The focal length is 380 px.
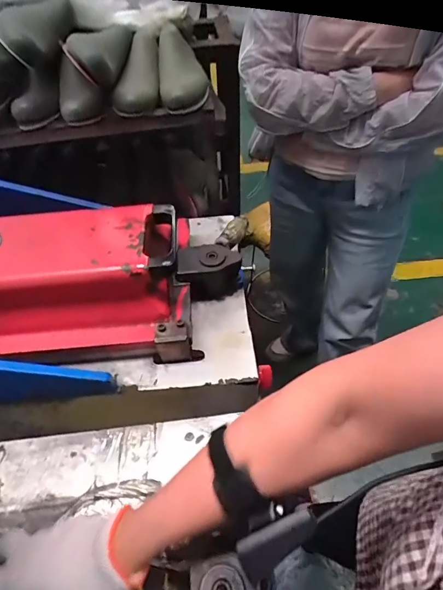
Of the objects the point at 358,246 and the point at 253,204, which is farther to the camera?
the point at 253,204

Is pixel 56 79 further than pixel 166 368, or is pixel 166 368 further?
pixel 56 79

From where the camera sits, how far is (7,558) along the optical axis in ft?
1.179

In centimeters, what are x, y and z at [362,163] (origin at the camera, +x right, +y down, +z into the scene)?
(30.6, -28.6, 82.8)

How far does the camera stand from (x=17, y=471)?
0.506 metres

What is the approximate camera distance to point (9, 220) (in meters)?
0.630

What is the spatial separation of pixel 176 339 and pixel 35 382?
0.662 feet

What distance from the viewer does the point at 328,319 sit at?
111.3 cm

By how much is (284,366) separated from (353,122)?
1.060 metres

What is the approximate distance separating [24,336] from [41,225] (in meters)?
0.181

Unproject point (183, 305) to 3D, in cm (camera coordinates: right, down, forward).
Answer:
(-6.2, 1.6, 61.9)

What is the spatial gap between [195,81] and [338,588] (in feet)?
4.379

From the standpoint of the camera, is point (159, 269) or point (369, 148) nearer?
point (159, 269)

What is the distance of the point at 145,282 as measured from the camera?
1.859 feet

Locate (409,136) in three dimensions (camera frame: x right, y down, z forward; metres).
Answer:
(0.370, -0.312, 0.753)

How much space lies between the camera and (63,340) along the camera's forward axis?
58.5cm

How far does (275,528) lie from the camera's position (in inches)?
12.34

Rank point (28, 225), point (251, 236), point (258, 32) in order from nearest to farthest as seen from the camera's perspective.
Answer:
1. point (28, 225)
2. point (258, 32)
3. point (251, 236)

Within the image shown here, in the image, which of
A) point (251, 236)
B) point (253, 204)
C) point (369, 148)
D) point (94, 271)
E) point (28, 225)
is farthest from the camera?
point (251, 236)

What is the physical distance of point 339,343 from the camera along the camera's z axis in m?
1.176

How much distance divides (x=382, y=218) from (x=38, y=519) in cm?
90.3

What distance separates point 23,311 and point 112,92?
1.371 feet

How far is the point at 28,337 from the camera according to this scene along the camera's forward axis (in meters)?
0.592
